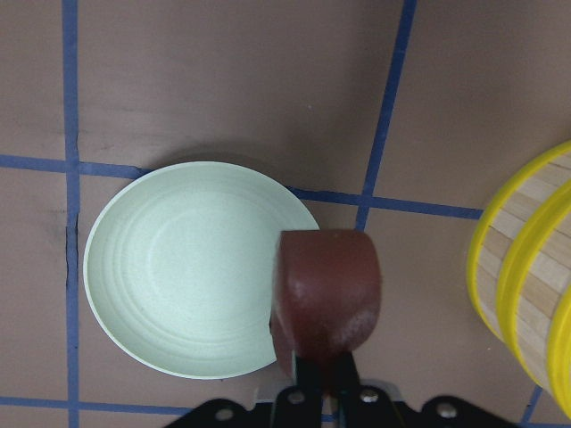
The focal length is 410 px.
Q1. Would you say pixel 530,183 or the dark bun located at 326,290 is farther from the camera?
A1. pixel 530,183

Q2. Work out how far pixel 359,353 is from the camera's viewpoint. Give it in m. Digits only.
A2. 0.414

Q3. For the log: distance between pixel 514,234 and the dark bun located at 326,290? Give it in m. Digits only.
A3. 0.251

Q4. distance from camera to pixel 175,155? Give it in m. Digits only.
A4. 0.334

